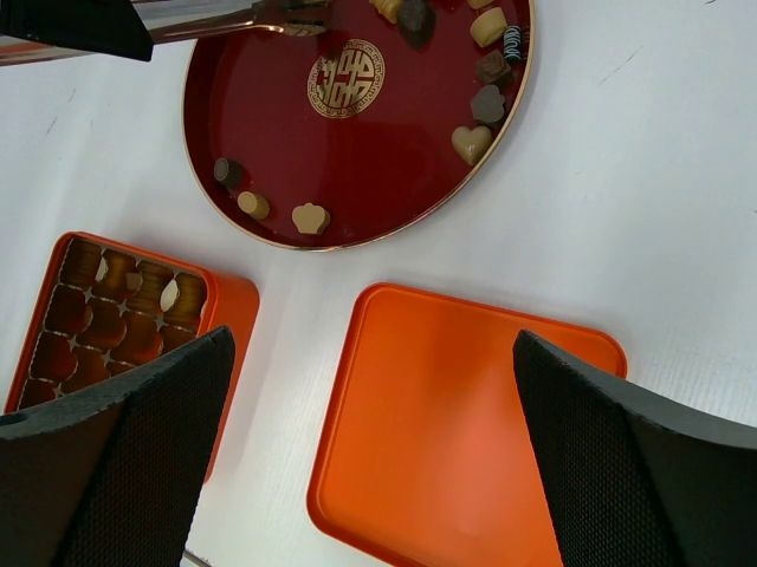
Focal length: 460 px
The width of the cream heart at (472, 144) is 26 mm.
By my estimate, the cream heart at (472, 144) is 325 mm from the camera.
The distance from the camera to the flat orange lid at (461, 414) is 315 mm.
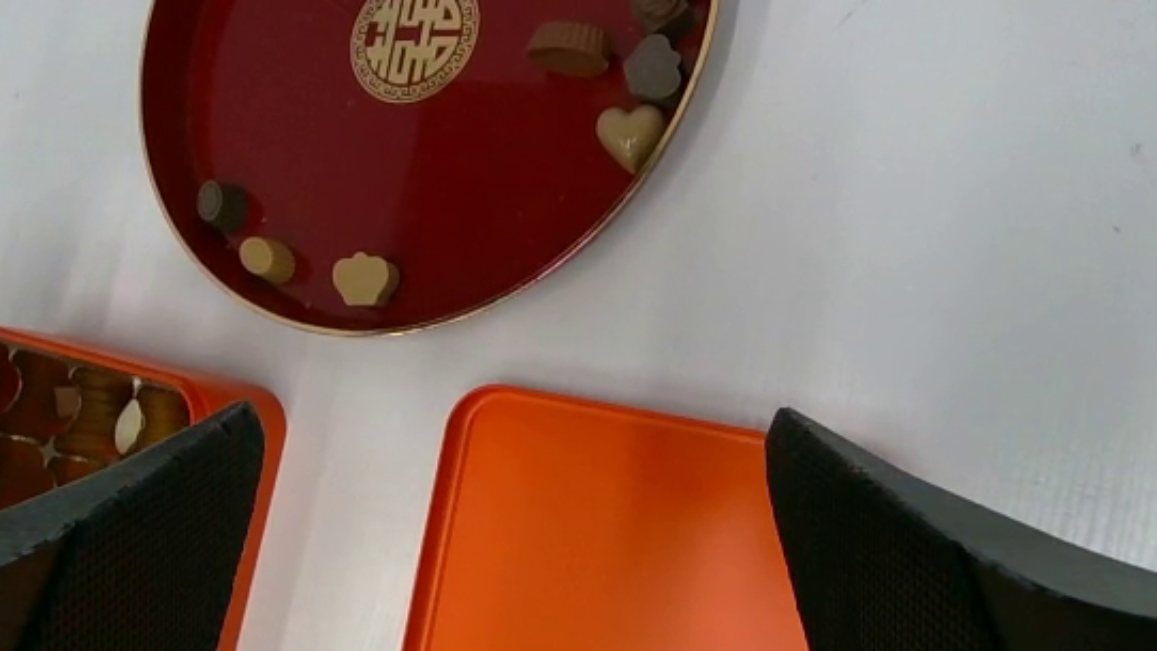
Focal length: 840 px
The width of the chocolate at (566, 43) is 23 mm.
By my estimate, the round red plate at (481, 176) is 377 mm from the camera.
The distance from the camera to the chocolate at (566, 43) is 347 mm.
